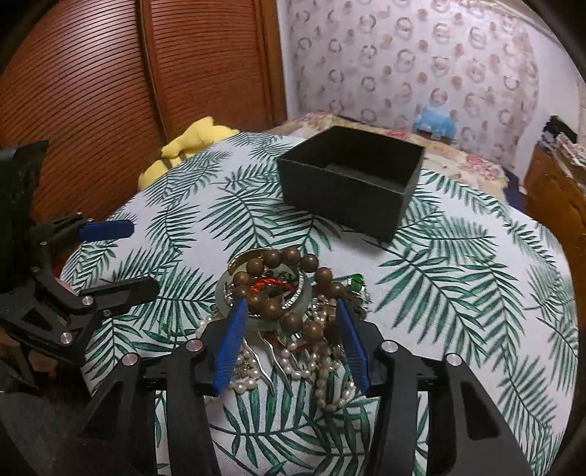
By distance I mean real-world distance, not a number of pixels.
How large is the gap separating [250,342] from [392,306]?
108 millimetres

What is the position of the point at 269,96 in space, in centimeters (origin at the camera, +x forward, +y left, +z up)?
(119.1, 14.4, 95.4)

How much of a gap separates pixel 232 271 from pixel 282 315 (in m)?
0.056

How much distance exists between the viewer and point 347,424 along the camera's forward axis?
10.4cm

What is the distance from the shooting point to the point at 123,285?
0.339 ft

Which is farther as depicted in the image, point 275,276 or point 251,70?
point 251,70

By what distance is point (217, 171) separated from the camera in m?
0.334

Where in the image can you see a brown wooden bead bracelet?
(289, 289)

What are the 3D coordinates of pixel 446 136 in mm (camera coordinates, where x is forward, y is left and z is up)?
(1355, -1259, 903)

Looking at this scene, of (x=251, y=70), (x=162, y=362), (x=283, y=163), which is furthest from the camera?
(x=251, y=70)

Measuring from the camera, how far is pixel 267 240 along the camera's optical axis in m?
0.217

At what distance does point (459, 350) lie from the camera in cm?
12.0

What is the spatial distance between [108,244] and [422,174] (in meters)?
0.464

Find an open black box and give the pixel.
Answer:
[352, 175]

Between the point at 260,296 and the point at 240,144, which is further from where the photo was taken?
the point at 240,144

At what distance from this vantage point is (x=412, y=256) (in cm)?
18.5

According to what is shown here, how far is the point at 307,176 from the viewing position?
203mm

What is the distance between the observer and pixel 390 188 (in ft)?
0.843

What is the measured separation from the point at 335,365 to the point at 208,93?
3.869 ft
